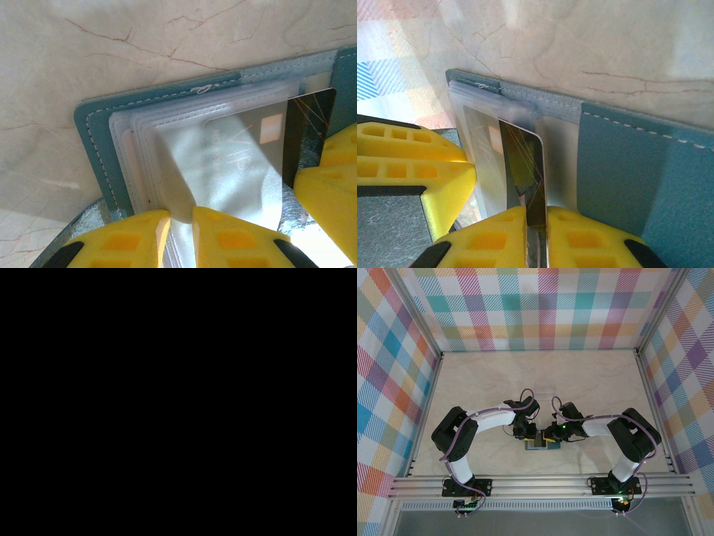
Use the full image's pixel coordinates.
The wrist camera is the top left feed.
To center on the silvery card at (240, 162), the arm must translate right.
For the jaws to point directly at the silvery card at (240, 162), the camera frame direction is up.
